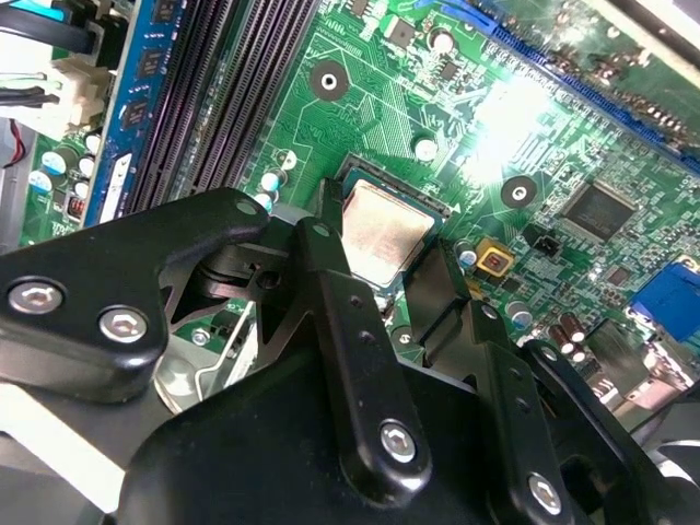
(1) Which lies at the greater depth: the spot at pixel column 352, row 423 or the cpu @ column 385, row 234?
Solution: the cpu @ column 385, row 234
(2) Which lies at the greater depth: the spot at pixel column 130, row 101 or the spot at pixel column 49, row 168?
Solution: the spot at pixel column 49, row 168
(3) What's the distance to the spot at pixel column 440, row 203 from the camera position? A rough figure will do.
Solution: 154 mm
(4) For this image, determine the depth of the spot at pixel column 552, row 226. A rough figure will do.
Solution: 158 mm
